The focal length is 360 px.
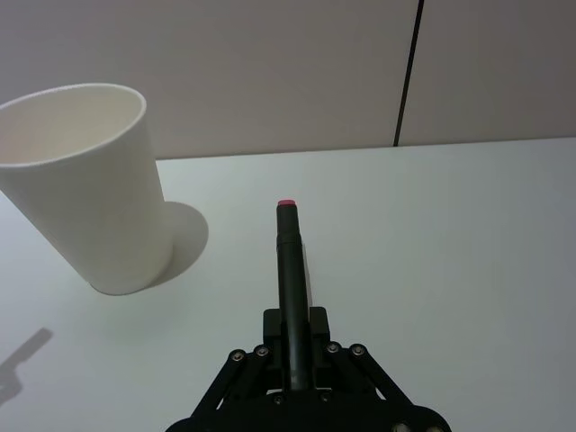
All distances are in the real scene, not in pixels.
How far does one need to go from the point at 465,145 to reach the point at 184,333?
0.319 meters

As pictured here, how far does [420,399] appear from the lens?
0.626 ft

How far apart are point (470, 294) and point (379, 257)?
64 millimetres

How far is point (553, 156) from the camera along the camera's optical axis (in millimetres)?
342

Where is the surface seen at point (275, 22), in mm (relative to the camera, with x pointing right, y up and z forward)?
(-8, 154, 279)

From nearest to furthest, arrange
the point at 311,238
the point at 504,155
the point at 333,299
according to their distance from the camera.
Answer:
the point at 333,299, the point at 311,238, the point at 504,155

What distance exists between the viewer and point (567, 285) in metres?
0.239

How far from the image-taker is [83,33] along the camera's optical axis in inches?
10.96

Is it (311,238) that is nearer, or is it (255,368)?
(255,368)

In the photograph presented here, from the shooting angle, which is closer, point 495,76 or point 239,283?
point 239,283

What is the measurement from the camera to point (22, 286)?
255mm

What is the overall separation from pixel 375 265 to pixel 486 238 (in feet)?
0.304

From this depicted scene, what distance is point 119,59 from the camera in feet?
0.963

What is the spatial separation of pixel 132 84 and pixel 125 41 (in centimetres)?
3.5

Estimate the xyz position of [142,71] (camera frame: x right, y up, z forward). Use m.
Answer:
(-0.123, 0.124, 0.301)

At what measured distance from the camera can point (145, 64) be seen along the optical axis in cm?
29.7

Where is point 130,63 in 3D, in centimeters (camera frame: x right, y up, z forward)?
(-13.1, 12.9, 29.6)

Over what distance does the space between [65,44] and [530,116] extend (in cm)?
42.4

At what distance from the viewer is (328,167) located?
34.2 cm

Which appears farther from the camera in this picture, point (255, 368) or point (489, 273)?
point (489, 273)

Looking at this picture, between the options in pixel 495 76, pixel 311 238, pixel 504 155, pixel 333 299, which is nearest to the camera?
pixel 333 299

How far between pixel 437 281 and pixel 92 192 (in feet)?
0.728

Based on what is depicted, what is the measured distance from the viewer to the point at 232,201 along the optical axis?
31.3cm
